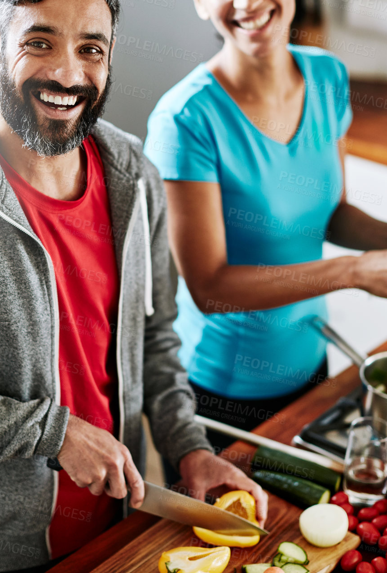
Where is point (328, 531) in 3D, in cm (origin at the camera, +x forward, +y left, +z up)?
(110, -21, -38)

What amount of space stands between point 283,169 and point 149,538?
79 cm

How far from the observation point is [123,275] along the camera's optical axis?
1.18 metres

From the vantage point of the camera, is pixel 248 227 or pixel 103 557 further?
pixel 248 227

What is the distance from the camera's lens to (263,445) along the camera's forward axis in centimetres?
133

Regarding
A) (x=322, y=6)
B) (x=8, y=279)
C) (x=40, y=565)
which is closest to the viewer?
(x=8, y=279)

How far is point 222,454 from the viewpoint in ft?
4.42

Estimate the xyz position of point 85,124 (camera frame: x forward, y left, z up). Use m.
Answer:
(1.04, 0.16, 0.25)

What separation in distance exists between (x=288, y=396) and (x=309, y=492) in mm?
450

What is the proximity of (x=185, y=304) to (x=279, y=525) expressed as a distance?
57cm

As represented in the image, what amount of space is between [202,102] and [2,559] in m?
0.92

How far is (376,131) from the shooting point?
121 inches

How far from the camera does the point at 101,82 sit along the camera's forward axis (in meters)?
1.03

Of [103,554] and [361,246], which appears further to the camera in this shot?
[361,246]

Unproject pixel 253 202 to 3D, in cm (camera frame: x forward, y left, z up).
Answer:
(145, -12, 18)

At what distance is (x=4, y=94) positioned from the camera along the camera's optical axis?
0.99 metres

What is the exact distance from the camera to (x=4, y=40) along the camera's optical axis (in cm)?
97

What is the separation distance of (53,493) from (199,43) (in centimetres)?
95

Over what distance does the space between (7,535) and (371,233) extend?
1.03 m

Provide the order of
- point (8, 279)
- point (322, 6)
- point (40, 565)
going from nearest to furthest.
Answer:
point (8, 279), point (40, 565), point (322, 6)

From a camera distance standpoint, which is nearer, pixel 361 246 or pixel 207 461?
pixel 207 461

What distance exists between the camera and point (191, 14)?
4.67 ft

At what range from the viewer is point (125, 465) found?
1075 mm
